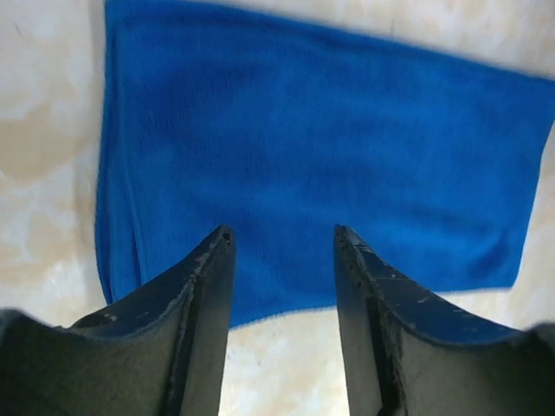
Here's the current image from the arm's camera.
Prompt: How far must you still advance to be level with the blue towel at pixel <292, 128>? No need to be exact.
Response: About 8 cm

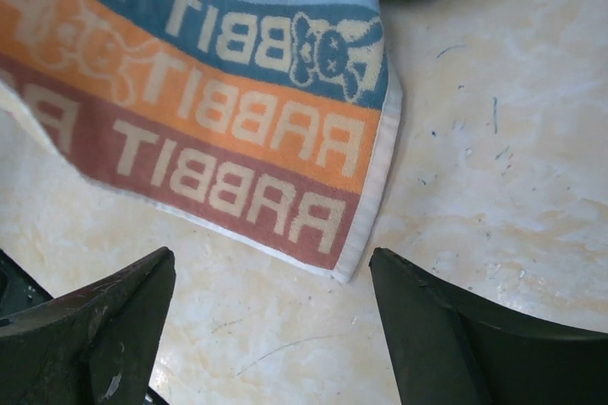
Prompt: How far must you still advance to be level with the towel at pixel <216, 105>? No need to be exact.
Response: About 19 cm

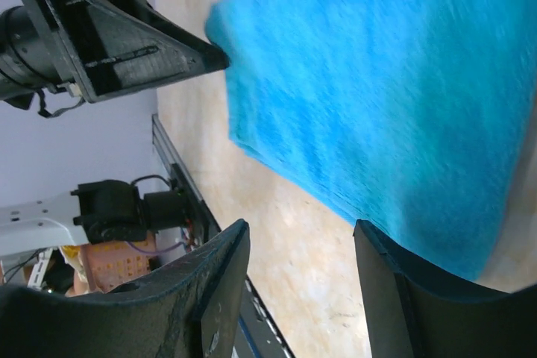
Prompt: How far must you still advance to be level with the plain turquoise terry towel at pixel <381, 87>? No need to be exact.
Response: About 6 cm

